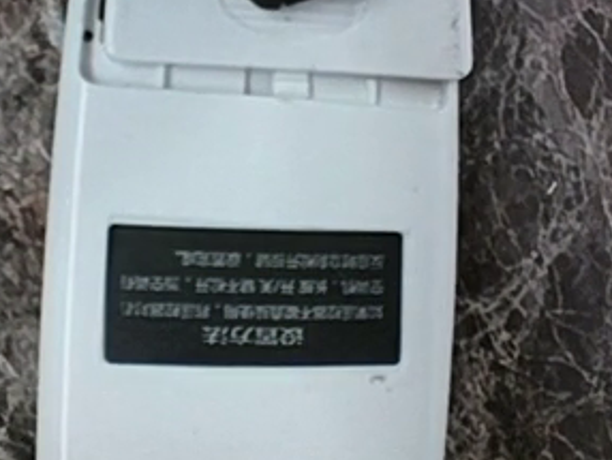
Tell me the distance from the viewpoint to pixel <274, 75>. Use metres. Approx. 0.093 m
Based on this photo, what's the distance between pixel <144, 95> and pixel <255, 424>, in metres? Approx. 0.043 m
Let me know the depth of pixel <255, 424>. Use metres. Approx. 0.089 m
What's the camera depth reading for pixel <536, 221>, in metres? Approx. 0.119 m
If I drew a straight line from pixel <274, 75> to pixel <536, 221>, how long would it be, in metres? Approx. 0.053 m
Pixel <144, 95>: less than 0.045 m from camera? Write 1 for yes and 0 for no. 0
